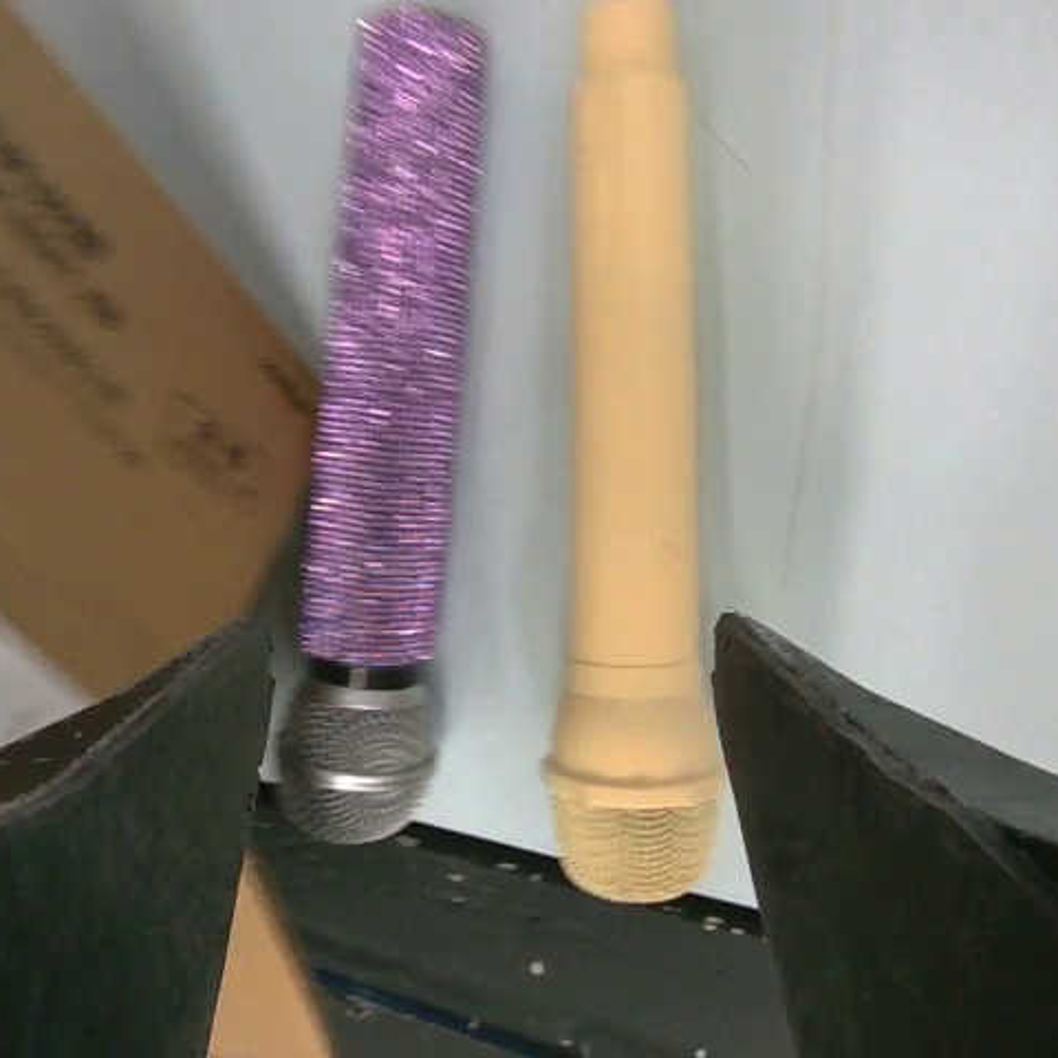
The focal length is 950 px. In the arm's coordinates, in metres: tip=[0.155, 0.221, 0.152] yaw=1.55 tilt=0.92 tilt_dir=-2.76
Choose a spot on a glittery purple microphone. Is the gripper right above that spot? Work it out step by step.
Glittery purple microphone: at (397, 397)
Going straight down, the gripper lands at: (681, 576)
Error right in the picture ≈ -0.079 m
Error up in the picture ≈ 0.048 m
Picture right, in the arm's axes = (cos(yaw), sin(yaw)) = (cos(1.55), sin(1.55)) = (0.021, 1.000)
Picture up, in the arm's axes = (-sin(yaw), cos(yaw)) = (-1.000, 0.021)
Move = error right × picture right + error up × picture up = -0.079 × (0.021, 1.000) + 0.048 × (-1.000, 0.021) = (-0.050, -0.078) m
Target = tip + move = (0.155, 0.221) + (-0.050, -0.078) = (0.105, 0.143) m
Distance to move = √((-0.050)² + (-0.078)²) = 0.093 m
Lined up (within 0.02 m)? 0.093 ≥ 0.02, so no
